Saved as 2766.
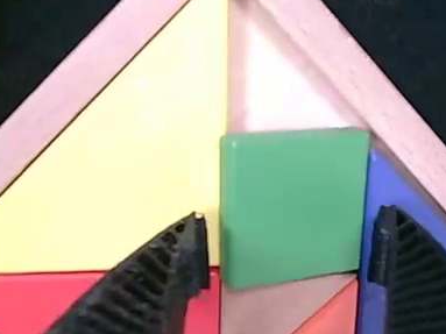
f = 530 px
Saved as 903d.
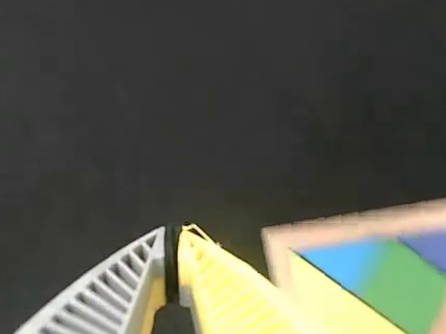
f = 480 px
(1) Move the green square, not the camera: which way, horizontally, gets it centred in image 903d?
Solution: Left.
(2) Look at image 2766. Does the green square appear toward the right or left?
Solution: Right.
